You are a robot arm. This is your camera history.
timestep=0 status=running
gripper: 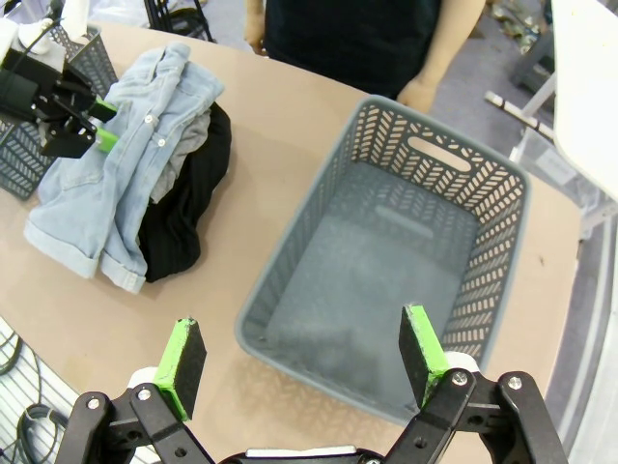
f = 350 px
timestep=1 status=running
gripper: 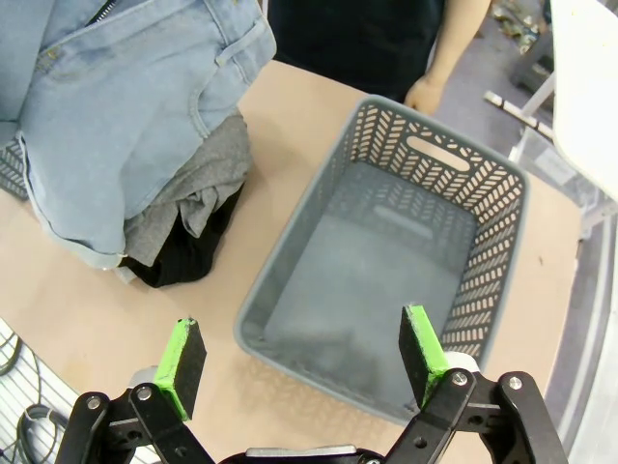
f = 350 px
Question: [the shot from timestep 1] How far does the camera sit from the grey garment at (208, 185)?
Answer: Roughly 36.3 cm

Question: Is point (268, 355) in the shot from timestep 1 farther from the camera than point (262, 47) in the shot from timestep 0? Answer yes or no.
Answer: No

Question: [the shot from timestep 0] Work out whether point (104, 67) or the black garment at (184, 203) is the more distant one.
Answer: Point (104, 67)

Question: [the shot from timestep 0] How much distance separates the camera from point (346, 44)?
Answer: Roughly 55.5 cm

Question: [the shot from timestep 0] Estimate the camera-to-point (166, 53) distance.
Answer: Roughly 33.9 cm

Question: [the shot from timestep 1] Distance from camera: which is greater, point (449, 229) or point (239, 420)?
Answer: Point (449, 229)

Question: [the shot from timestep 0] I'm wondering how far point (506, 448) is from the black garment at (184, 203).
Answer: Roughly 38.8 cm

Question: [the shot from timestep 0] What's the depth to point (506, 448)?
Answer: Roughly 7.7 cm

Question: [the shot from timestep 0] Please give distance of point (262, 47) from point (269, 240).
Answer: Roughly 51.9 cm

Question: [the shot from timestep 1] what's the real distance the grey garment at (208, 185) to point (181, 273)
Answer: Roughly 11.2 cm

